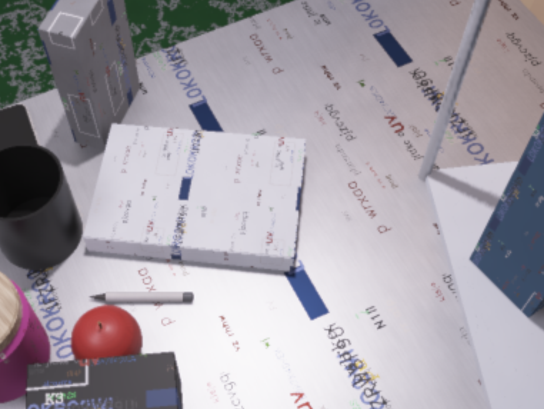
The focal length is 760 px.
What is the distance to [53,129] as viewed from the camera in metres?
0.808

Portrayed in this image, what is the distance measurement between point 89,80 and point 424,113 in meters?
0.350

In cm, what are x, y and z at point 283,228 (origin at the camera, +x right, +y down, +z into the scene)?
(1.0, 2.2, 71.7)

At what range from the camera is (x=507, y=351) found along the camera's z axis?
0.674m

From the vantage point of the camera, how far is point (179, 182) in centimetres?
74.3

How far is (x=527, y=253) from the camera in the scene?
64.3cm

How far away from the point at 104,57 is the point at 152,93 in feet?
0.371

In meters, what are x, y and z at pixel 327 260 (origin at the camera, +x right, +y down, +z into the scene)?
(0.052, 0.053, 0.729)

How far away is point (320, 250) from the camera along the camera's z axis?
0.734 m

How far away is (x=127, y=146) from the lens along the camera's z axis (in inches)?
30.14

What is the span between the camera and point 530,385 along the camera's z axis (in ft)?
2.157

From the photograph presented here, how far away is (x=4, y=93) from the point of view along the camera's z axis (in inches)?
69.99

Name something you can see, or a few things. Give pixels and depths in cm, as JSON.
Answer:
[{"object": "mug", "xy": [20, 193], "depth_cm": 74.0}, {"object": "book", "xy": [197, 196], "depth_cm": 73.4}]
